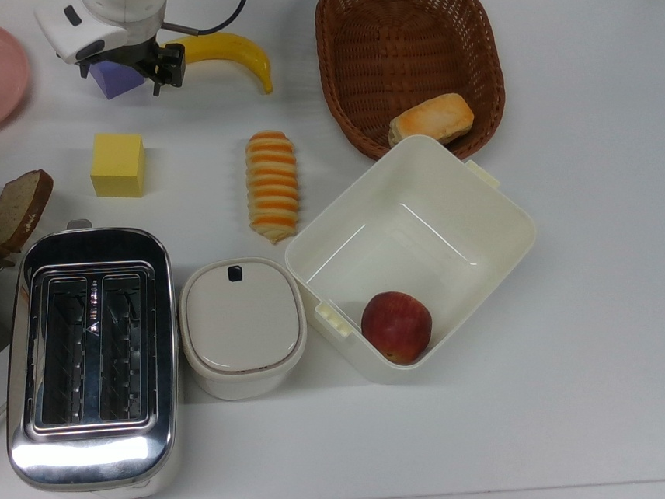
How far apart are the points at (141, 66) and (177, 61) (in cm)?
4.5
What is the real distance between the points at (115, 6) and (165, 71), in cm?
19.6
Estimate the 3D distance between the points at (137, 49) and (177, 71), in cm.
7.7
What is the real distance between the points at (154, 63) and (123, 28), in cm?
14.9
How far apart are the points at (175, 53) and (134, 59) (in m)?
0.06
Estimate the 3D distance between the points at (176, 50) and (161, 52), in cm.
1.8
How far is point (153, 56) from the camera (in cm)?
79.2
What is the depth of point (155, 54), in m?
0.79
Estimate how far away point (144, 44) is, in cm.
74.3
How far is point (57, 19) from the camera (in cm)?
67.5
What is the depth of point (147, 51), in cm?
76.5
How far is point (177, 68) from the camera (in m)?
0.81
